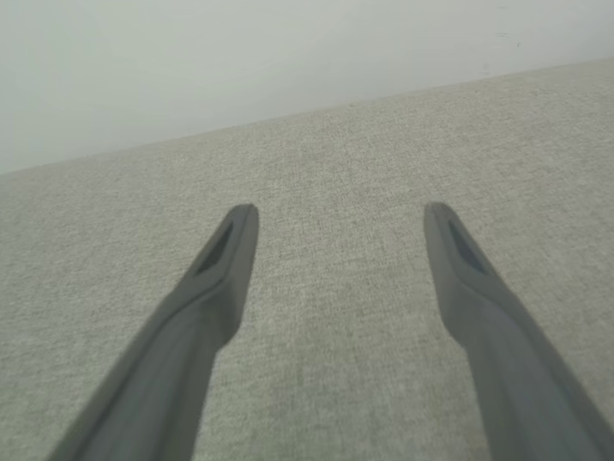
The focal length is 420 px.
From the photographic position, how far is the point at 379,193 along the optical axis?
8.24 inches

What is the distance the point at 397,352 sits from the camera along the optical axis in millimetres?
142

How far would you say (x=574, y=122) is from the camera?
223mm

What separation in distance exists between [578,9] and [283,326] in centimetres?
50.6

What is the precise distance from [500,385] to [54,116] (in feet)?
1.826

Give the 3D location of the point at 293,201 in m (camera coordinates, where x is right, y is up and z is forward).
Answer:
(-0.006, 0.016, 0.221)

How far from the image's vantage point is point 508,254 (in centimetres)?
16.0

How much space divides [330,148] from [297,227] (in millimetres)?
80

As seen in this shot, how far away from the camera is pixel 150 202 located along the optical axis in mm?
254

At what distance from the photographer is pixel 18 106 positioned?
488 millimetres

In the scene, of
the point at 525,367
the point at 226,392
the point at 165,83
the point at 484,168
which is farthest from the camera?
the point at 165,83

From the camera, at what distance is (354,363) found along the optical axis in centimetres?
14.3

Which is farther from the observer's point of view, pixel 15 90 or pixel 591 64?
pixel 15 90

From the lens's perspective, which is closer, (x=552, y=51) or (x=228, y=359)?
(x=228, y=359)

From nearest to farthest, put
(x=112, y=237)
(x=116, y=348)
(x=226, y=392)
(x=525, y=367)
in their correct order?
(x=525, y=367) < (x=226, y=392) < (x=116, y=348) < (x=112, y=237)

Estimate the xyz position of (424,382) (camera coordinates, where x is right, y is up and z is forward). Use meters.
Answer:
(0.037, -0.047, 0.132)

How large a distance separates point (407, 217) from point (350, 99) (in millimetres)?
333

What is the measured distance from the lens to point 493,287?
7.7cm

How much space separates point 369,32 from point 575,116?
10.79 inches

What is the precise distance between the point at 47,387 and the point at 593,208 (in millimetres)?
226

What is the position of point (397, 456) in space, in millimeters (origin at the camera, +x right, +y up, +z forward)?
(25, -62, 120)

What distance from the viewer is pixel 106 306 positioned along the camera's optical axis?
0.191 m

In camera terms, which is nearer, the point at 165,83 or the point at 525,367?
the point at 525,367
